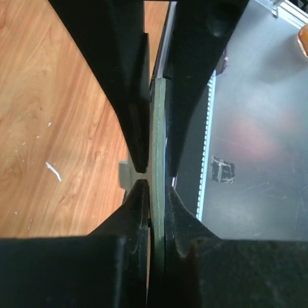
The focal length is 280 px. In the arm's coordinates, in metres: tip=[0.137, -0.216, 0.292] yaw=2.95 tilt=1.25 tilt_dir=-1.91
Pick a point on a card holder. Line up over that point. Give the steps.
Card holder: pixel (158, 145)
Where the gripper would land: (76, 227)
Offset right in the image ≈ -0.022 m, after correcting for the viewing angle (in raw pixels, the point is right of the landing spot)
Offset up in the image ≈ 0.004 m
Image right, in the arm's axes = (cos(yaw), sin(yaw)) = (cos(2.95), sin(2.95)) = (-0.982, 0.190)
Image up, in the arm's axes = (-sin(yaw), cos(yaw)) = (-0.190, -0.982)
Move = offset right × image right + offset up × image up = -0.022 × (-0.982, 0.190) + 0.004 × (-0.190, -0.982) = (0.021, -0.008) m
Target = tip + move = (0.137, -0.216) + (0.021, -0.008) = (0.158, -0.224) m
Distance to move = √(0.021² + (-0.008)²) = 0.022 m
Lined up before the move (within 0.02 m)? 0.022 ≥ 0.02, so no
